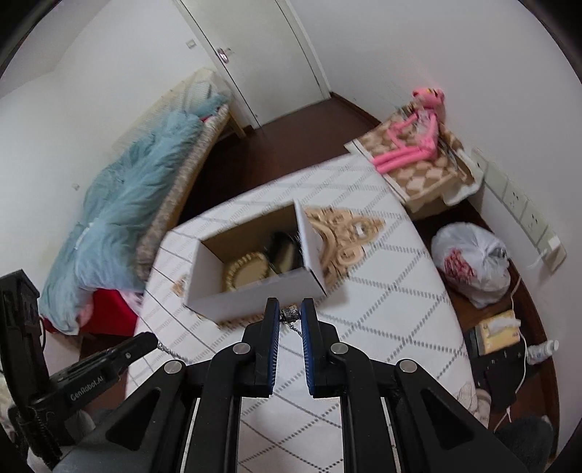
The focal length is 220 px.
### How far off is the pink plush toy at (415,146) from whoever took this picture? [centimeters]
Approx. 69.1 cm.

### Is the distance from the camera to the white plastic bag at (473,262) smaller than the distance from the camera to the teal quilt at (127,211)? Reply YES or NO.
YES.

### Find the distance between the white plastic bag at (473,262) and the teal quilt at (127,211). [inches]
Approx. 40.4 in.

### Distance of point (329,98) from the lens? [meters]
Approx. 2.070 m.

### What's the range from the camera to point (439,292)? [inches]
Approx. 8.5 in.

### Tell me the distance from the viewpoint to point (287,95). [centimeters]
Approx. 200.6 cm.

